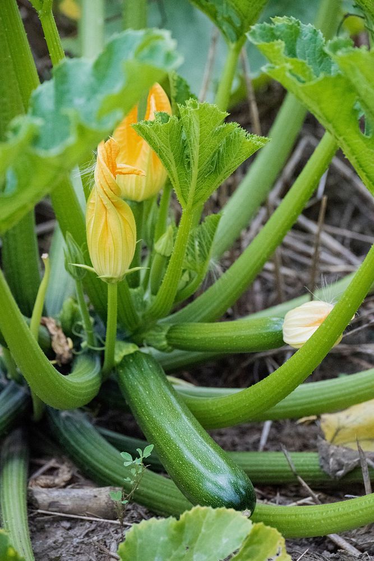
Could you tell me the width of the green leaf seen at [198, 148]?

Around 3.5 inches across.

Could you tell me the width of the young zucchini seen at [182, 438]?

Around 1.7 inches across.

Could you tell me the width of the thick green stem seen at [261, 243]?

Around 0.8 inches across.

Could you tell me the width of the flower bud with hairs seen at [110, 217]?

Around 1.4 inches across.

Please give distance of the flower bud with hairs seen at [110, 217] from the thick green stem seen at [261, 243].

Roughly 9.0 inches.

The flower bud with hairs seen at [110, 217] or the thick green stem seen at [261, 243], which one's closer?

The closer one is the flower bud with hairs.

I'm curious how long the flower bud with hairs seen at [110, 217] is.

I'd guess 4.3 inches.

